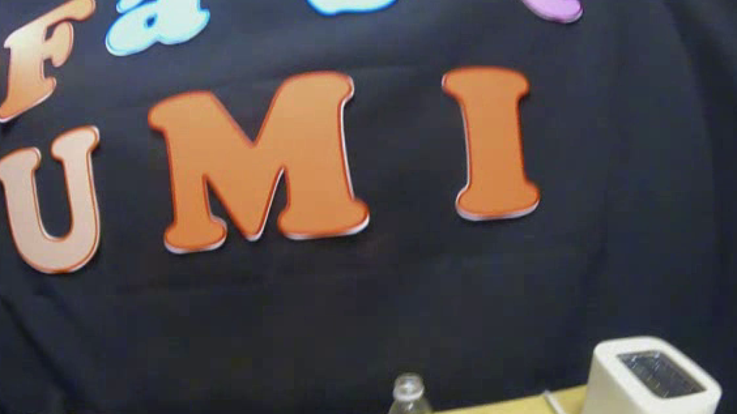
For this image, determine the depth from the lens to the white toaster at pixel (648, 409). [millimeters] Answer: 348
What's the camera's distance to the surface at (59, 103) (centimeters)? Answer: 66.3
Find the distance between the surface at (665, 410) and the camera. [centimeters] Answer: 32.7
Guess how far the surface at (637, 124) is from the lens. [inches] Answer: 29.8
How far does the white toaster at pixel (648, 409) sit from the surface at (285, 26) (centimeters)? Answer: 87.3
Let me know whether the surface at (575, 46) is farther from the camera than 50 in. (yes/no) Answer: no
